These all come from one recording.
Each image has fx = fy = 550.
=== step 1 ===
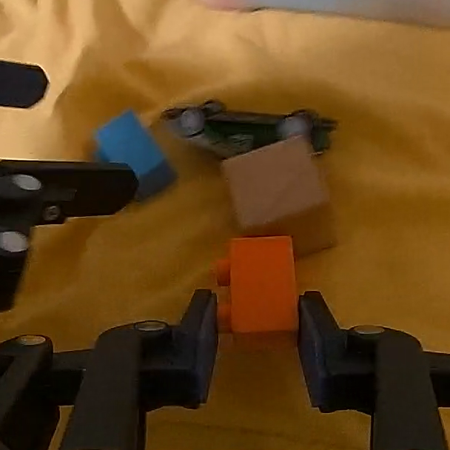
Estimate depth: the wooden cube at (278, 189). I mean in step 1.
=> Approx. 17.7 centimetres.
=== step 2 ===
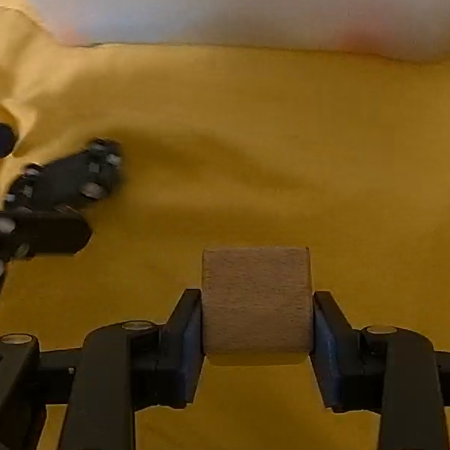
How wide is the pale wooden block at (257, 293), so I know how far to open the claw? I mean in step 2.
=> Approx. 2.5 centimetres.
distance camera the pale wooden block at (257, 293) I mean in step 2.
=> Approx. 12.2 centimetres.
